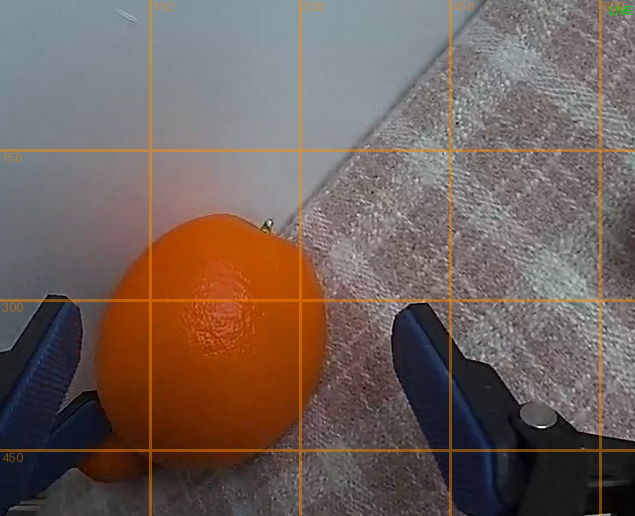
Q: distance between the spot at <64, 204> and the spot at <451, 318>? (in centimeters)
Best guess: 18.2 cm.
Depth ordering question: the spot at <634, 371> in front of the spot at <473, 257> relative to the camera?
Yes.
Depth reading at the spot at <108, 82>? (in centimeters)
The spot at <108, 82> sits about 18.2 cm away.
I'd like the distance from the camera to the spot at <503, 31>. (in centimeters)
It's 22.9 cm away.
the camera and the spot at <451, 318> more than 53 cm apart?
No.
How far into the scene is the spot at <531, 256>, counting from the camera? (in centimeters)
Depth: 20.9 cm.
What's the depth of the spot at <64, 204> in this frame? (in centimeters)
Close to 21.6 cm.
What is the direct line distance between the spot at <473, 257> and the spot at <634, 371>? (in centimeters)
About 8.9 cm.
